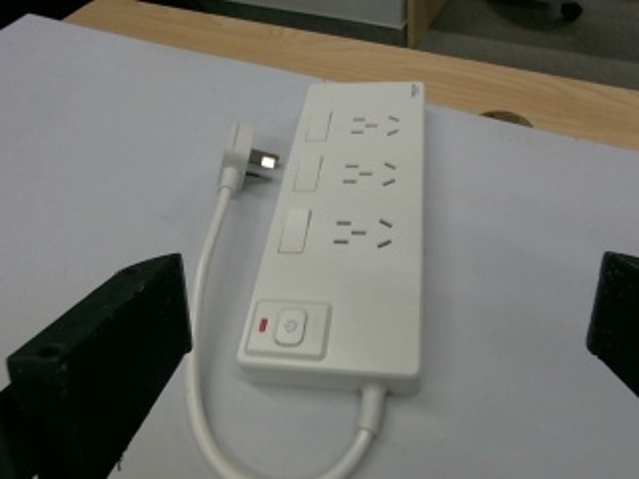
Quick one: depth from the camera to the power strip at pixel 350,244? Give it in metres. 0.232 metres, roughly.
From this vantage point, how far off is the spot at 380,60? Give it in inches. Roughly 16.2 inches.
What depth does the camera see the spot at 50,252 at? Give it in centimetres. Approximately 29.7 centimetres.
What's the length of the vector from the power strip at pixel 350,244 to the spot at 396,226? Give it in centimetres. Around 2.7 centimetres.
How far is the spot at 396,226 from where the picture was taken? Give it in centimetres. Close to 23.4 centimetres.
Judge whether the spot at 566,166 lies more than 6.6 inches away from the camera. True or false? true
